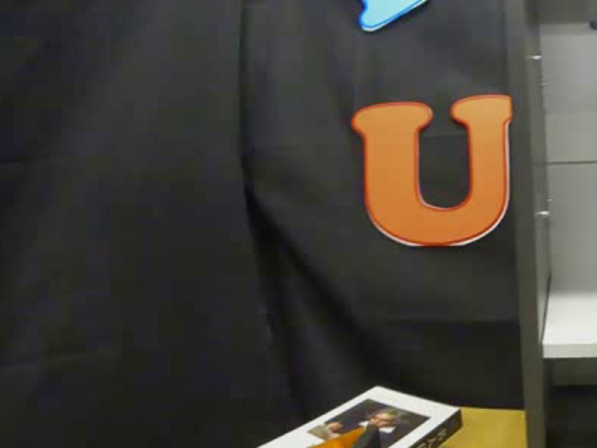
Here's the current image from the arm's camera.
Hey, which is nearer the camera, the book at (412,426) or the open cabinet at (520,128)? The open cabinet
I need to know: is the surface at (150,205) over 590 mm from the camera? Yes
Which lies at the greater depth: the surface at (511,427) or the surface at (150,94)? The surface at (150,94)
Guess how far the surface at (364,227) is from the lens. About 880 mm
Estimate the distance from the camera to the surface at (371,251). About 877 mm
Depth reading at the surface at (472,347)? About 794 mm
